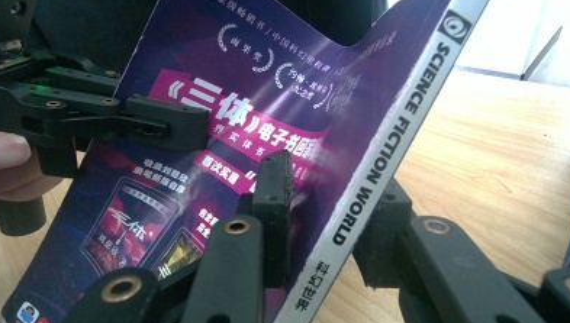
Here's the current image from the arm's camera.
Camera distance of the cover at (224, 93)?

17.3 cm

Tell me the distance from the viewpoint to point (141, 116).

15.8 cm

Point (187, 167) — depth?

16.9 cm

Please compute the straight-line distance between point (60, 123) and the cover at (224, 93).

7.6 cm

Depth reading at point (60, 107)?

13.8 cm

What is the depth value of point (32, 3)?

17.5 cm

